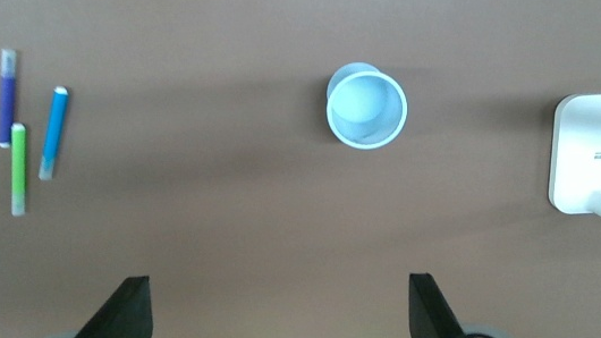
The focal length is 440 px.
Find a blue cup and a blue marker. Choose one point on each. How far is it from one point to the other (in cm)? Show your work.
Blue cup: at (366, 101), depth ≈ 57.8 cm
Blue marker: at (8, 58), depth ≈ 56.4 cm
Difference across the image ≈ 46.9 cm
Depth difference = 57.8 − 56.4 = 1.4 cm
Straight-line distance = √(difference across the image² + depth difference²) = √(46.9² + 1.4²) = 46.9 cm
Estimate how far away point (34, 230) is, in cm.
62.9
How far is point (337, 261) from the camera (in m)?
0.640
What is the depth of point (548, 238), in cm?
63.2
